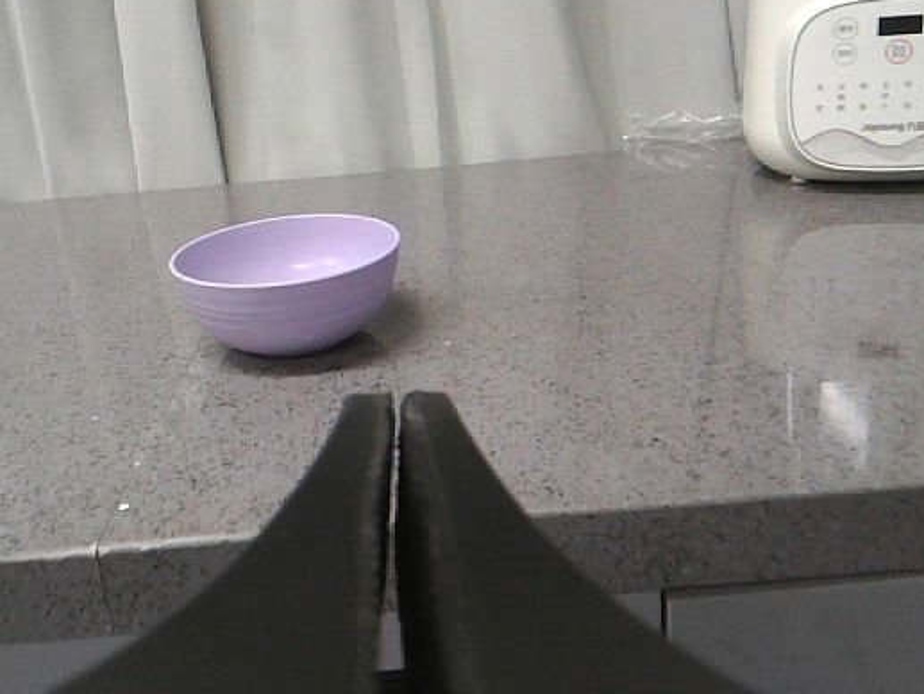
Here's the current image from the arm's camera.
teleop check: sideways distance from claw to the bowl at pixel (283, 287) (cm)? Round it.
The left/right displacement of the bowl at pixel (283, 287) relative to the tool tip is 5 centimeters to the left.
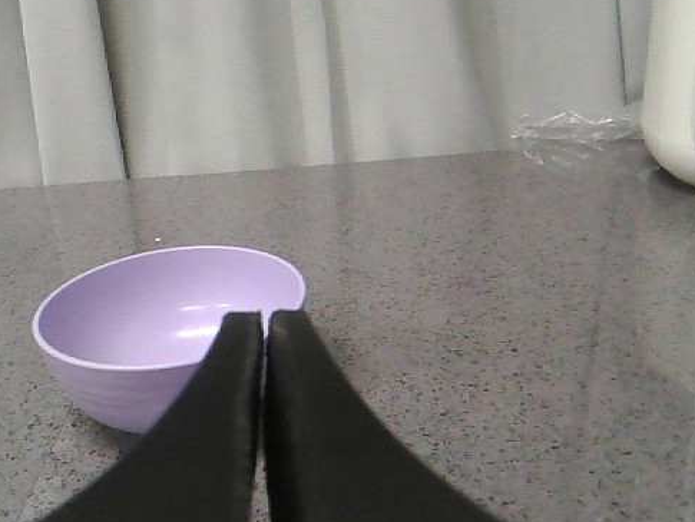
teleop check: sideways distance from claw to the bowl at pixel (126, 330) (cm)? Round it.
The left/right displacement of the bowl at pixel (126, 330) relative to the tool tip is 7 centimeters to the left.
